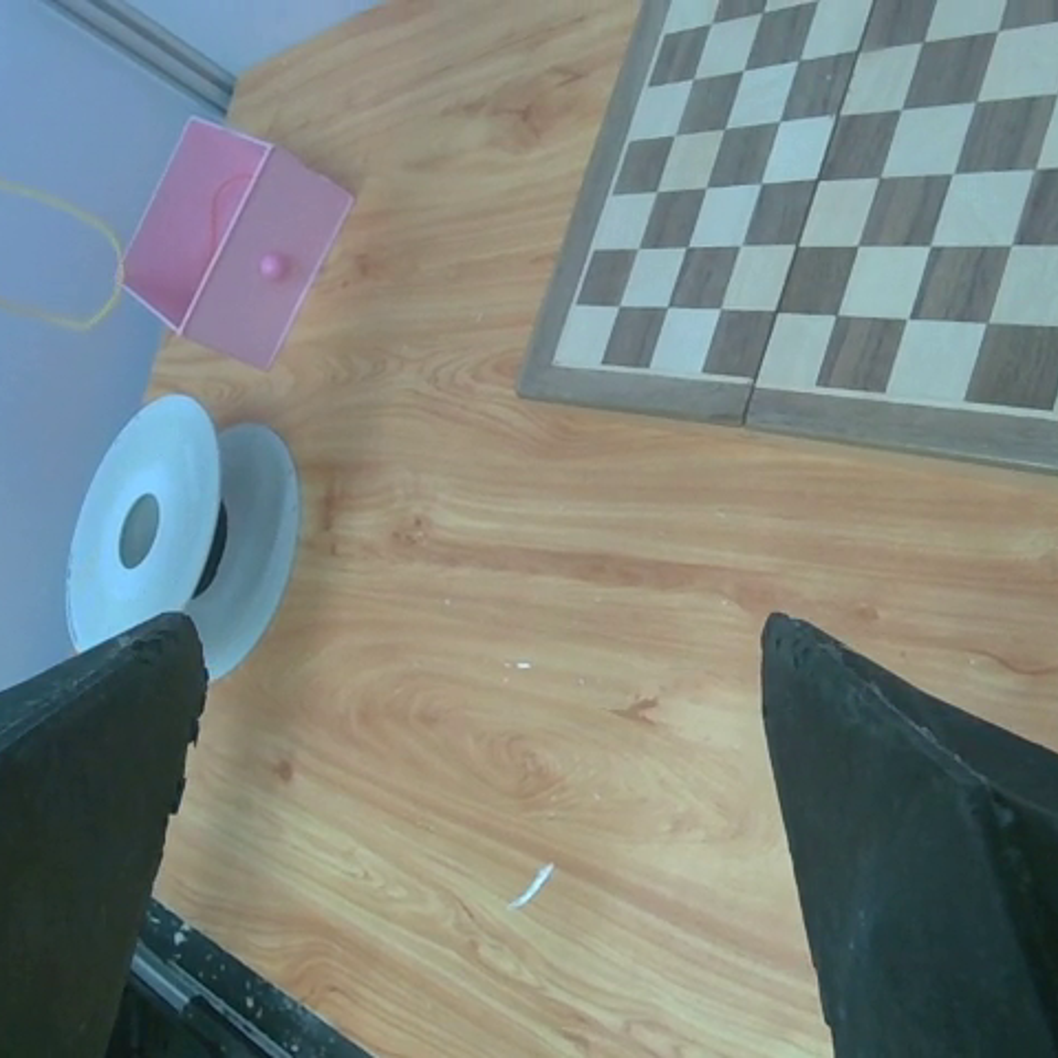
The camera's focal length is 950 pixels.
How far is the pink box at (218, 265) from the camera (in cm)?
66.5
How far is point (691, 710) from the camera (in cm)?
41.4
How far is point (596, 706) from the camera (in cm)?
44.8
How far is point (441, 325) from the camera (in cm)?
60.0
